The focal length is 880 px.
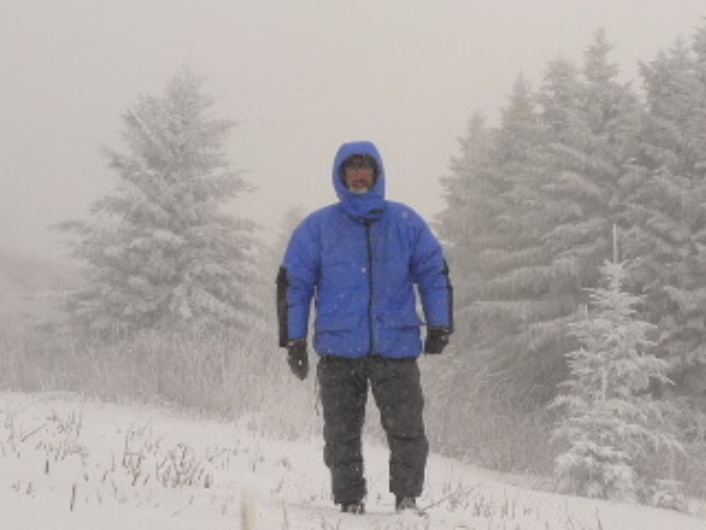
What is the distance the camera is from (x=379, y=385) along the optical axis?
586cm

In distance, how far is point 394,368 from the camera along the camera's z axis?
5.85 m

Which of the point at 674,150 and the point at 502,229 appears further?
the point at 502,229

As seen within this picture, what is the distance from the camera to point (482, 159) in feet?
99.7

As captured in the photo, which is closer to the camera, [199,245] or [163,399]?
[163,399]

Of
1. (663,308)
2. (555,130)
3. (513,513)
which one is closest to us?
(513,513)

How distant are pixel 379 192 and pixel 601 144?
18.4 metres

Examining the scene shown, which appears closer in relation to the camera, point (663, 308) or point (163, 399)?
point (163, 399)

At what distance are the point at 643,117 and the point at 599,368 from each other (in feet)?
40.2

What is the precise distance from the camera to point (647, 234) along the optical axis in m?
20.9

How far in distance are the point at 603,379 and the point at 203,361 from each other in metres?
6.02

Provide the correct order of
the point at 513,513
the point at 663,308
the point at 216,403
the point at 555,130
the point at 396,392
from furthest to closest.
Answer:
the point at 555,130, the point at 663,308, the point at 216,403, the point at 513,513, the point at 396,392

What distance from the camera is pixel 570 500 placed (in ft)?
30.6

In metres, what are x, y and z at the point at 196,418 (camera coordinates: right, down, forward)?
(-1.87, 1.88, 11.20)

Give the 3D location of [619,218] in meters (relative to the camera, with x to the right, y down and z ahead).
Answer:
(6.99, -1.21, 22.32)

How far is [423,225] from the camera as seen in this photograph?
601 centimetres

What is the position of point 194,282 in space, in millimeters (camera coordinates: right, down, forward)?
(-3812, 425, 22435)

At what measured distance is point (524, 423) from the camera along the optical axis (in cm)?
1862

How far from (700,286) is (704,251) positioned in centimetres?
106

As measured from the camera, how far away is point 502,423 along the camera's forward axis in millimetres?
17570

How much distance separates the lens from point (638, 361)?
13.9 m

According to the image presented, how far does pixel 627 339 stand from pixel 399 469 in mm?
8584

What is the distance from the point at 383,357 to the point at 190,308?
54.0 ft
